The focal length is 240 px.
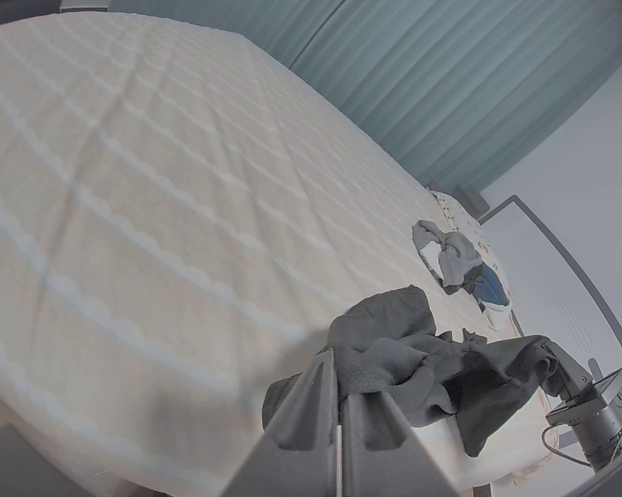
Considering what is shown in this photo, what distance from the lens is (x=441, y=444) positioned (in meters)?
0.242

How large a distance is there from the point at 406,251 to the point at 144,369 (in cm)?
53.6

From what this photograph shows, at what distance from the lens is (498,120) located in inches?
48.43

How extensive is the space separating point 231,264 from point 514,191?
192.0 centimetres

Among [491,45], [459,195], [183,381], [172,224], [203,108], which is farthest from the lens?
[459,195]

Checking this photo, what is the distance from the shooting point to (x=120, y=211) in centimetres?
18.7

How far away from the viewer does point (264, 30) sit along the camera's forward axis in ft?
3.646

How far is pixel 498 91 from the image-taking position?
109.3 centimetres

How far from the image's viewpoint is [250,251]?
260 millimetres

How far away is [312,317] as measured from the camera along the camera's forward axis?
0.858 ft

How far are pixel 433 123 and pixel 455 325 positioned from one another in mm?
1432

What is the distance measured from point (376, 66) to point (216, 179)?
145.2 cm

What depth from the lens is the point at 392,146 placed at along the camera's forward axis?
150.9 cm

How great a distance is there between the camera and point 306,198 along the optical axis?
0.395 meters

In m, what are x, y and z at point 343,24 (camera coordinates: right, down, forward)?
(0.156, -1.314, 1.044)

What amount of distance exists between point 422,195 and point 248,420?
1222 mm

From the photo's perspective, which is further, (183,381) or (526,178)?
(526,178)

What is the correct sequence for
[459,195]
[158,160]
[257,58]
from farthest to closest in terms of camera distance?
1. [459,195]
2. [257,58]
3. [158,160]

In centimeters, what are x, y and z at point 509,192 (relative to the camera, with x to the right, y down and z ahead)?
(144.3, -39.7, 135.1)

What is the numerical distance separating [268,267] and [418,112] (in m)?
1.591

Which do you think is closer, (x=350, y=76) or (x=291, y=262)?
(x=291, y=262)

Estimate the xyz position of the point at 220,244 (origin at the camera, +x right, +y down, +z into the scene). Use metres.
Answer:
(-0.095, -0.004, 0.241)

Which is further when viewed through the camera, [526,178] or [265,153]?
[526,178]
